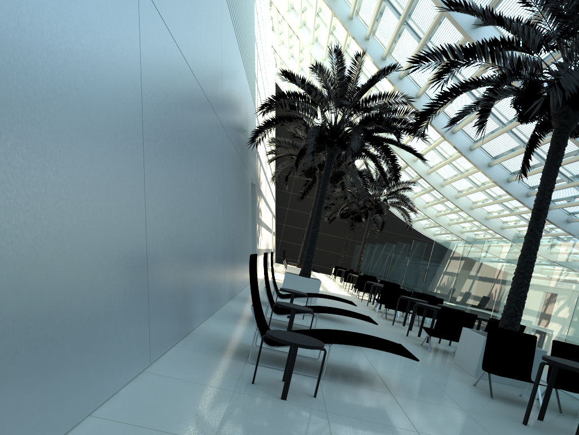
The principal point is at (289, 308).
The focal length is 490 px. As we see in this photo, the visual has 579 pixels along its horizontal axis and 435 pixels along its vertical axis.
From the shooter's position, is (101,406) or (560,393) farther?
(560,393)

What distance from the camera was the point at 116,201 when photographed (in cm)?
359

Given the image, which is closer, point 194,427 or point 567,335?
point 194,427

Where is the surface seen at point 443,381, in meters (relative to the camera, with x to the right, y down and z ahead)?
(2.11, 0.99, 6.78)

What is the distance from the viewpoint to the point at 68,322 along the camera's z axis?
2.83 metres

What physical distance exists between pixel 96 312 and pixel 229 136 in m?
7.71

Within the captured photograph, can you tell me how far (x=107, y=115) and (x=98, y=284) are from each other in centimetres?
118

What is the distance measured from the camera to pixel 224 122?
924 centimetres

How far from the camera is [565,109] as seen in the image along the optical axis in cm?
760

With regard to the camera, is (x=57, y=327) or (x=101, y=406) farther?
(x=101, y=406)

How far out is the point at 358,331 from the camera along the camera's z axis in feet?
32.4

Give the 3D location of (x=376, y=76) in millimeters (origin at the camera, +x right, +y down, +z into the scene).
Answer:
(2093, -5600, 11886)

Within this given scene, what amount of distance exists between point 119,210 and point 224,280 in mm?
5717

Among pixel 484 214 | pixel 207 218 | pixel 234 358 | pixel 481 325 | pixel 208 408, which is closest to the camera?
pixel 208 408

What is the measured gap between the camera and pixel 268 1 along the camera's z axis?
26.2 meters

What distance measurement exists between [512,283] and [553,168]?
1889 mm

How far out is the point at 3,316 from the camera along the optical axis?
2187mm

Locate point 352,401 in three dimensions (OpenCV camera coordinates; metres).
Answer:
(0.61, 0.89, 4.78)

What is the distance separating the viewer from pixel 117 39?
3598 millimetres

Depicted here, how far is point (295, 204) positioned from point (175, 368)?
1350 inches

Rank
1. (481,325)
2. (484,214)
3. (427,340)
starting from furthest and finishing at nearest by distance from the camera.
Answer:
(484,214), (481,325), (427,340)

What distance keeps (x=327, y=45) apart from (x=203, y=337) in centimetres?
2082

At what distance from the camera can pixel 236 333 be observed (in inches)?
268
